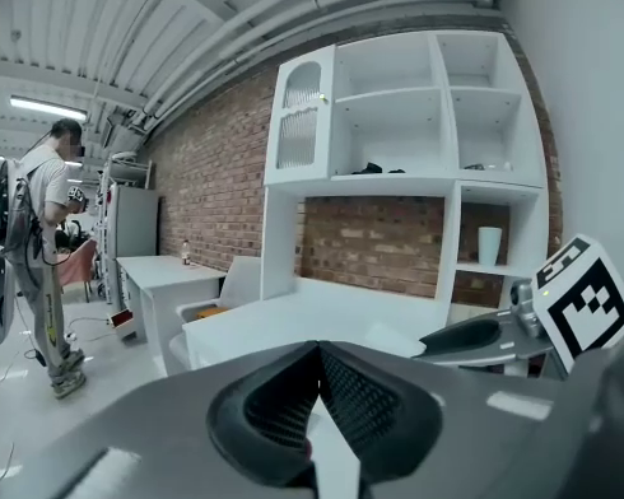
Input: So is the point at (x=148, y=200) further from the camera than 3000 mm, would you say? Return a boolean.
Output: False
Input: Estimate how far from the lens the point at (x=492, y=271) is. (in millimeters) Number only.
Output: 420
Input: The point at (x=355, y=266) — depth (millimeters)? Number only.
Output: 944
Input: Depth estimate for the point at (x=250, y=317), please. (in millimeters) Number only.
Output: 662
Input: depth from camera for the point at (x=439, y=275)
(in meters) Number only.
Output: 0.637
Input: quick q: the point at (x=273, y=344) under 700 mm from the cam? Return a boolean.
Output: True
